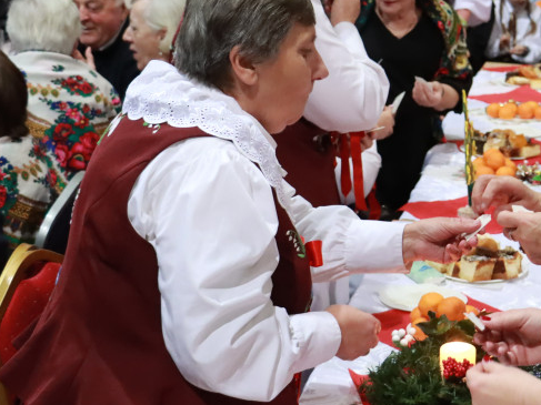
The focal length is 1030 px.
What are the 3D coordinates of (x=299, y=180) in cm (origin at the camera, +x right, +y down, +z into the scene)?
(8, -6, 276)

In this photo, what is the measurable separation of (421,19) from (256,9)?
8.80 feet

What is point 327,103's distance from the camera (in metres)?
2.67

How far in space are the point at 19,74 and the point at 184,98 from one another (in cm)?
172

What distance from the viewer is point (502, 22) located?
802 cm

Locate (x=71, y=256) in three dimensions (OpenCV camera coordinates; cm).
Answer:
(-33, 9, 175)

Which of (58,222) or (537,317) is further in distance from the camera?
(58,222)

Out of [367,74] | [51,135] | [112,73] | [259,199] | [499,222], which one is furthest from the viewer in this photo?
[112,73]

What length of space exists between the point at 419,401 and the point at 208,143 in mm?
627

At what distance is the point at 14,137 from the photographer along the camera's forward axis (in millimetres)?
3244

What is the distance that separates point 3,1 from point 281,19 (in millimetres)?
4074

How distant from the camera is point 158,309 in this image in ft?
5.44

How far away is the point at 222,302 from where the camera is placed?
60.0 inches

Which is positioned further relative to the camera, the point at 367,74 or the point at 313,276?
the point at 367,74

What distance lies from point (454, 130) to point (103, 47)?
5.17 ft

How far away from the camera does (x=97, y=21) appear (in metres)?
4.51

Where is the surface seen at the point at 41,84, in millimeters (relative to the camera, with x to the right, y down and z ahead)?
(-775, -402, 3620)

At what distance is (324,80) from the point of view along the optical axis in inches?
103

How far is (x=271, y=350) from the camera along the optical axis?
5.20ft

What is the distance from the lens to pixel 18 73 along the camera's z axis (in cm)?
323

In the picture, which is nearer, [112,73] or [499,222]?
[499,222]

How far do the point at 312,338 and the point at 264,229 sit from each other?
218 millimetres

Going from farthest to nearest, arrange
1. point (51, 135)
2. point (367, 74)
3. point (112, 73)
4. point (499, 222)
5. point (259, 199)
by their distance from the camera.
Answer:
point (112, 73) > point (51, 135) > point (367, 74) > point (499, 222) > point (259, 199)
